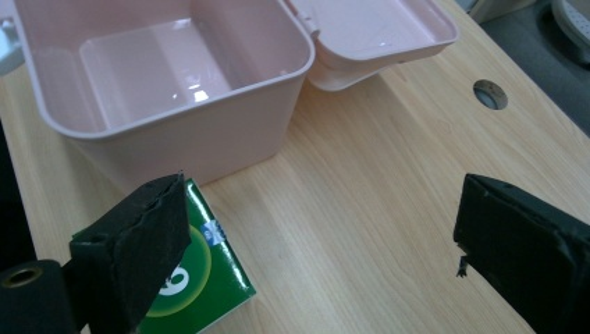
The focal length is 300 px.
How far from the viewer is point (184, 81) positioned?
0.324 m

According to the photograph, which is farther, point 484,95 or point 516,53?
point 516,53

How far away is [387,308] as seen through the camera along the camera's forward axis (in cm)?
26.2

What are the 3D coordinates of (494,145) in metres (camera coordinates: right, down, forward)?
(0.242, -0.026, 0.364)

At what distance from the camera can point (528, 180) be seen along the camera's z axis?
13.80 inches

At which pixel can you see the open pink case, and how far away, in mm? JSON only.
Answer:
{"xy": [174, 137], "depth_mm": 185}

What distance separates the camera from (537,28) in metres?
1.537

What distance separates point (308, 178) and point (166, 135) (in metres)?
0.154

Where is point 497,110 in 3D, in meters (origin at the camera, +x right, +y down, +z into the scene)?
(0.264, -0.073, 0.390)

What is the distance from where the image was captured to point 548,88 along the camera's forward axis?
1353 mm

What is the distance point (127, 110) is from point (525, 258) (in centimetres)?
32.7

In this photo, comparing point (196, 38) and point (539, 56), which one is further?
point (539, 56)

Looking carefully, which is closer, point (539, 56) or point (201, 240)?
point (201, 240)

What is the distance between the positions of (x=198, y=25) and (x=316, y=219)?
0.873 feet

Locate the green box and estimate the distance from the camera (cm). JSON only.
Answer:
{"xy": [201, 288], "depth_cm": 17.2}

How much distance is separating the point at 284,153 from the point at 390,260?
144mm

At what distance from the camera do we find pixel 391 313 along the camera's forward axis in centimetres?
26.1

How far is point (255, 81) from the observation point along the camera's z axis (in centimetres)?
31.9

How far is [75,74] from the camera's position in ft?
0.969
